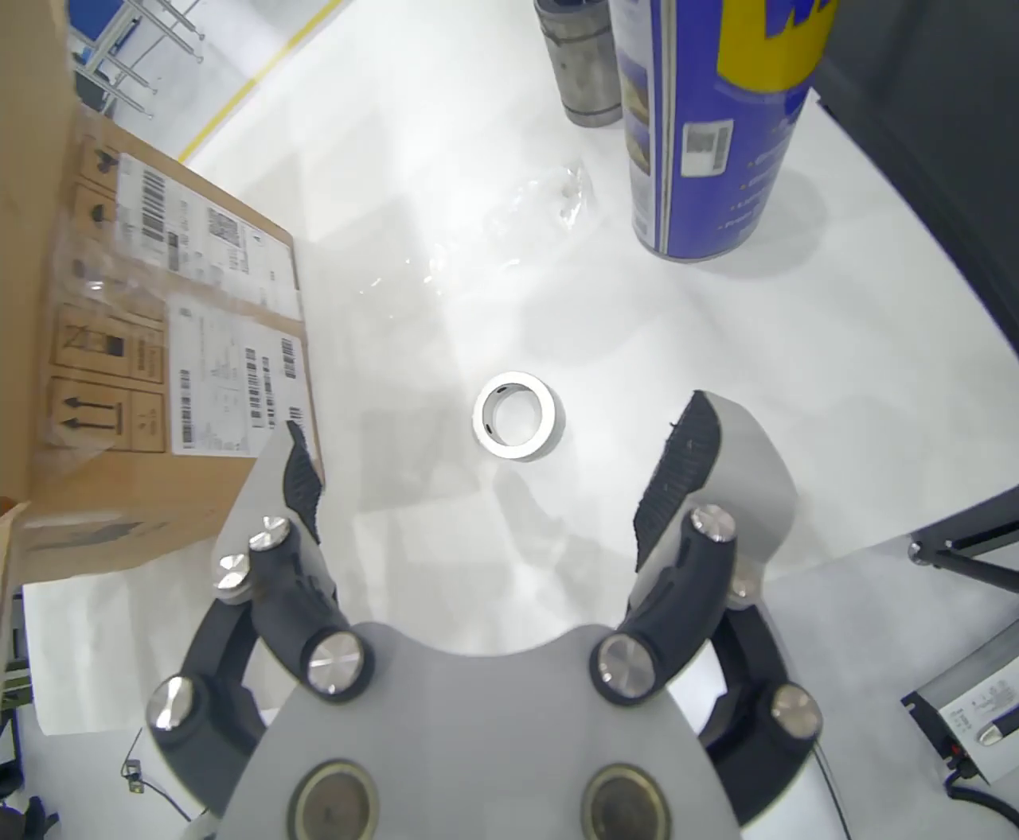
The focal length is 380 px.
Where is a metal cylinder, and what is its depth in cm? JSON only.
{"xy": [578, 27], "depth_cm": 17.3}
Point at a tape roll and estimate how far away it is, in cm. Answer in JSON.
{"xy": [500, 386], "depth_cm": 22.1}
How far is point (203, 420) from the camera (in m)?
0.210
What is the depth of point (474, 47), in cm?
28.2
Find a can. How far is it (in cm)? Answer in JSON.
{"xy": [716, 77], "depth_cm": 9.7}
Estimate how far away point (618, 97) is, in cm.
20.9
